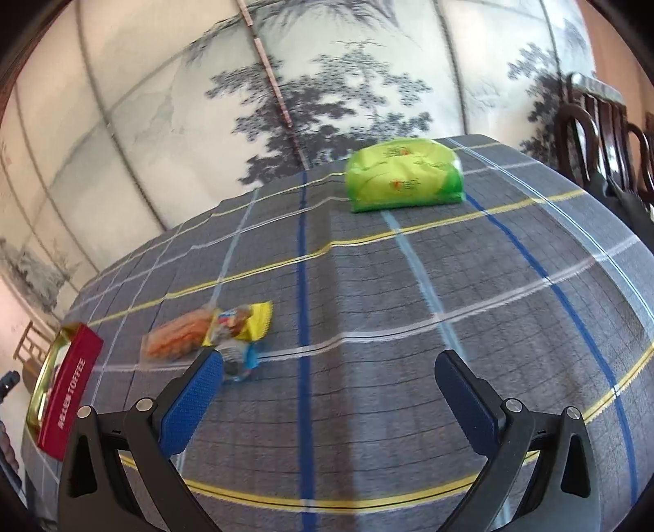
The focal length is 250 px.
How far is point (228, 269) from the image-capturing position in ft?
0.962

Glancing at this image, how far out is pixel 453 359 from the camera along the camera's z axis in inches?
3.49

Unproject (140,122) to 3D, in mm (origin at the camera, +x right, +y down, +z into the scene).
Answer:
(-521, -428, 451)

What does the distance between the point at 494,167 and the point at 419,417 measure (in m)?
0.365

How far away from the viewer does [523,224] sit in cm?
19.8

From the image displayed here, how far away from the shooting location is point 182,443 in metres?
0.060

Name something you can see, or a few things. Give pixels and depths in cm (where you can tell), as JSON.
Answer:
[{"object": "tin", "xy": [68, 393]}, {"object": "small blue-wrapped sweet", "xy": [241, 360], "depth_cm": 16.5}, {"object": "green pack", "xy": [405, 173], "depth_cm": 24.9}]

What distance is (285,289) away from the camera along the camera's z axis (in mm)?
234

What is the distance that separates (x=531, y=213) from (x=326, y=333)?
25.5 centimetres

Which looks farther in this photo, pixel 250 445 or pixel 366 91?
pixel 366 91

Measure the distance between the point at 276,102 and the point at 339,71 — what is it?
0.560 ft

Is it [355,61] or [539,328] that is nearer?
[539,328]

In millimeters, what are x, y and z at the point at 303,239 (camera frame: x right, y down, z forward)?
(-29, -44, 288)

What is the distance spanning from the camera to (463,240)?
209 mm

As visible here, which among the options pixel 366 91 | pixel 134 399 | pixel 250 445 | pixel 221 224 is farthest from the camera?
pixel 366 91

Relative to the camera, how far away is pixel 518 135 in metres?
0.568

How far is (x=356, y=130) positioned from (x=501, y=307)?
1.878ft

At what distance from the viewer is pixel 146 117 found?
44.6 cm
